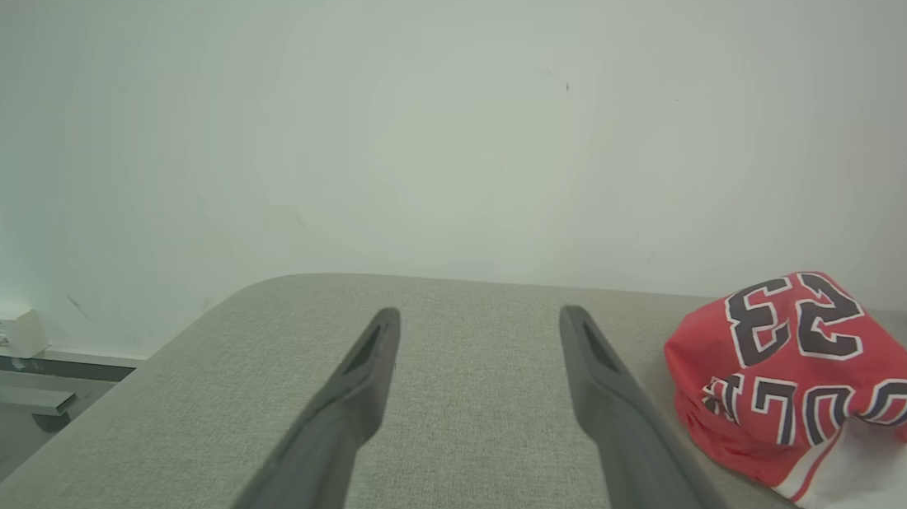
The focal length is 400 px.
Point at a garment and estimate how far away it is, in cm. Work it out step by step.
Location: (809, 400)
Edges: (750, 476), (882, 328)
Apparent span = sqrt((882 - 750)^2 + (476 - 328)^2) = 198 px
Physical span: about 11.9 cm
Depth = focal length * physical span / apparent span = 400 * 11.9 / 198 = 24.0 cm
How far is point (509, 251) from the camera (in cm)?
66.0
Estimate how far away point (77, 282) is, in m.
0.68
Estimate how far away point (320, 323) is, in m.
0.39
